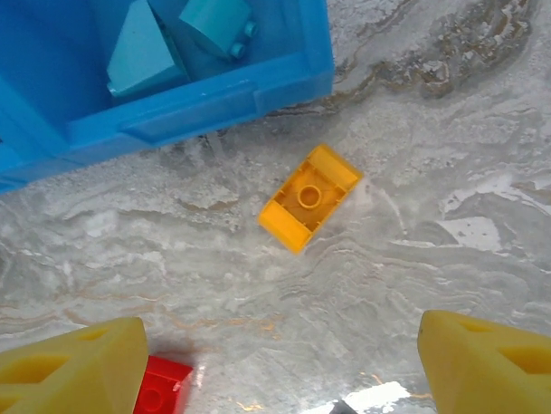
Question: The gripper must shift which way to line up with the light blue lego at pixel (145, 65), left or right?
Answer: Left.

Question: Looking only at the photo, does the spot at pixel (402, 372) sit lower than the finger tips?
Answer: Yes.

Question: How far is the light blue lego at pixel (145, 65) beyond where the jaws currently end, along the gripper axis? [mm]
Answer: 146 mm.

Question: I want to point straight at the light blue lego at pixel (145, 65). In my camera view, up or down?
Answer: Up.

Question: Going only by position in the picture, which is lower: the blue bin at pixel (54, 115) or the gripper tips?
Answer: The gripper tips.

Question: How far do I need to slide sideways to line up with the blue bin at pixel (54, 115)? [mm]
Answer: Left: 112 mm.

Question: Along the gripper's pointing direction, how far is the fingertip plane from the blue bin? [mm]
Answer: 106 mm.

